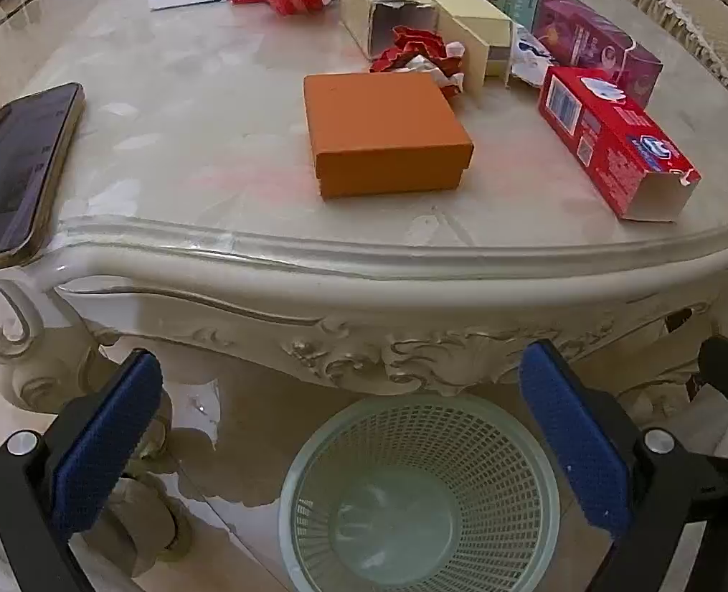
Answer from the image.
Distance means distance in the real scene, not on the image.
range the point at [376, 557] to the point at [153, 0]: 72.8 centimeters.
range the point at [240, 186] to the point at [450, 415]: 32.7 centimeters.
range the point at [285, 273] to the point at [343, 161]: 5.5 centimeters.
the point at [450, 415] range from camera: 43.9 centimeters.
